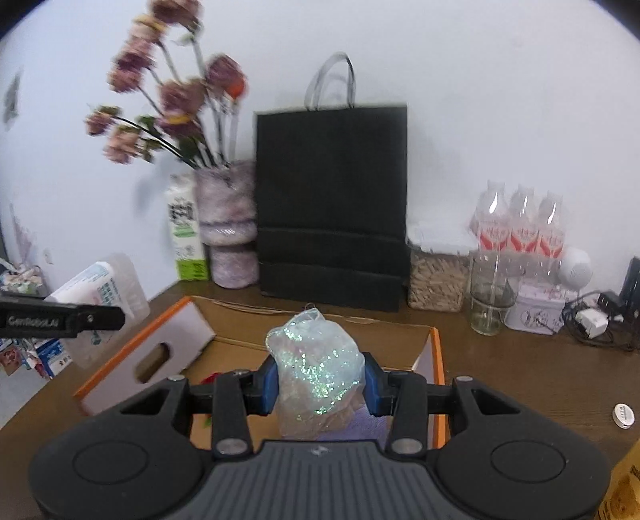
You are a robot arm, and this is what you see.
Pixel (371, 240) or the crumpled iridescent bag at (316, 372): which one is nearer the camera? the crumpled iridescent bag at (316, 372)
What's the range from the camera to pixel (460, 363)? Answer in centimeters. around 36.0 cm
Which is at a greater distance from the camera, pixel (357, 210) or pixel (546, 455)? pixel (357, 210)
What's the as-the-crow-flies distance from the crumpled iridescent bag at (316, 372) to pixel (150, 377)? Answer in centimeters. around 27.7 cm
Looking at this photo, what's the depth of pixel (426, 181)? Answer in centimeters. around 48.6 cm
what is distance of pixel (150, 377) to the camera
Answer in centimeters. around 30.1 cm
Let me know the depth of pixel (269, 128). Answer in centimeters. around 42.6 cm
